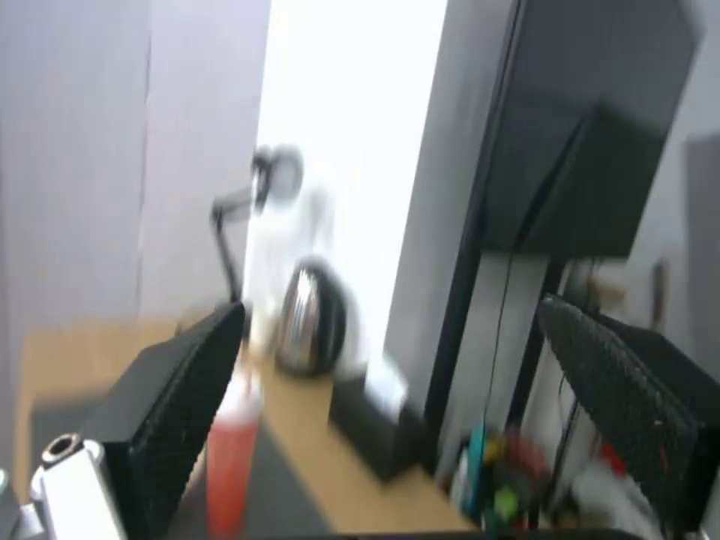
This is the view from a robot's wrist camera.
Depth of the red drink cup seen at (x=229, y=457) from the viewer (centimeters)? Reply in plain English.
I'd say 54.4 cm.
Depth of the point at (x=461, y=206) from the viewer (centimeters)? Reply in plain English.
I'd say 92.9 cm.
Depth of the point at (x=463, y=55) from the viewer (centimeters)? Reply in plain English.
I'd say 80.9 cm.
Depth of the point at (x=226, y=108) from the viewer (centimeters)? Reply in plain English.
I'd say 136.7 cm.
